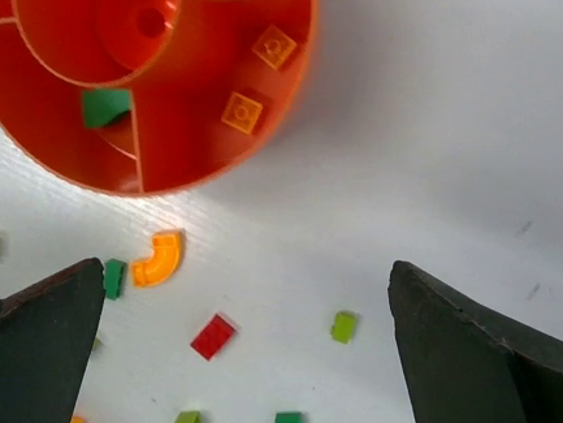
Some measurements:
the orange square brick @ column 242, row 113 real width: 1.8 cm
camera range to the orange square brick @ column 242, row 113: 25.4 cm
true distance the round orange plastic bowl @ column 77, row 44 to the orange square brick @ column 242, row 113: 8.3 cm
